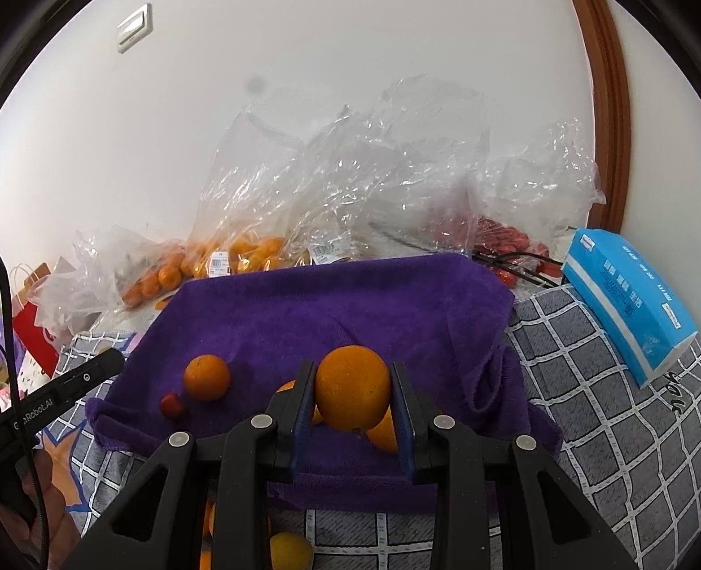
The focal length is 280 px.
The surface at (150, 443) has a depth from the camera of 13.1 centimeters.
Seen from the camera, the surface at (416, 84) lies at a depth of 15.2 centimeters.
In this image, the depth of the surface at (488, 300) is roughly 20.2 centimeters.
The straight-line distance between the surface at (488, 300) and the surface at (436, 282) is 6.1 centimeters.
The surface at (128, 371) lies at roughly 19.4 centimeters from the camera.
